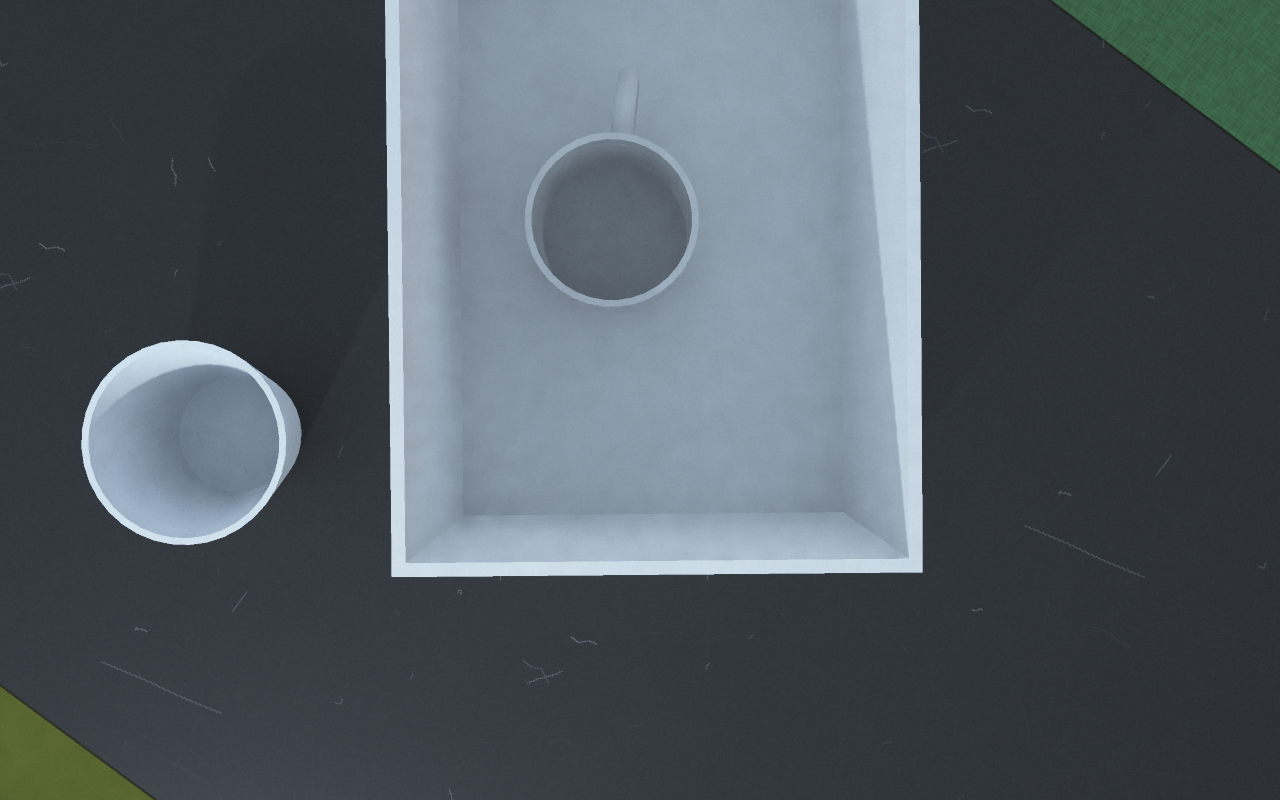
<question>What depth does the camera see the mug at (613, 215) at?
A: 150.3 cm
B: 87.4 cm</question>
<answer>B</answer>
<question>Estimate the camera's range to the cup at (187, 441).
A: 87.9 cm
B: 49.3 cm</question>
<answer>A</answer>
<question>Give me the depth of point (1190, 638).
A: 88.4 cm
B: 50.2 cm
C: 155.8 cm
D: 274.5 cm</question>
<answer>A</answer>
<question>Estimate the distance that separates point (1020, 626) and the mug at (613, 215).
A: 29.0 cm
B: 51.1 cm</question>
<answer>A</answer>
<question>distance from camera to point (859, 378)?
A: 116.4 cm
B: 167.5 cm
C: 80.9 cm
D: 56.2 cm</question>
<answer>C</answer>
<question>Find the distance between point (1020, 626) and the camera.
A: 62.2 cm
B: 88.4 cm</question>
<answer>B</answer>
<question>From this vantage point, how far off is point (504, 723)?
A: 348.0 cm
B: 175.5 cm
C: 88.6 cm
D: 689.9 cm</question>
<answer>C</answer>
<question>Find the distance between point (859, 378) and the cup at (187, 441).
A: 33.5 cm
B: 22.2 cm
C: 9.7 cm
D: 14.7 cm</question>
<answer>A</answer>
